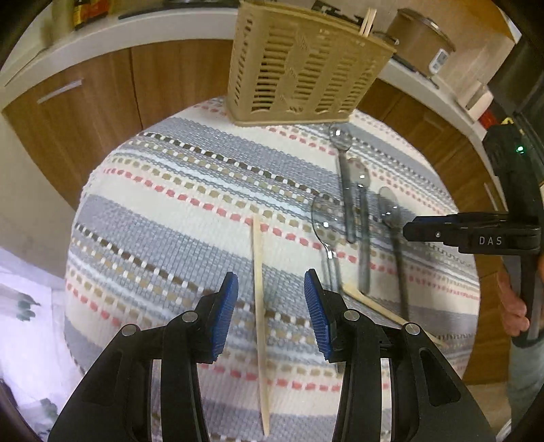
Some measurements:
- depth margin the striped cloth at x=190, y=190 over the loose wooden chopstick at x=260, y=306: 2.5 cm
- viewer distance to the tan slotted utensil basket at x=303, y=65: 16.6 cm
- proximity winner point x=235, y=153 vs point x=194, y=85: point x=235, y=153
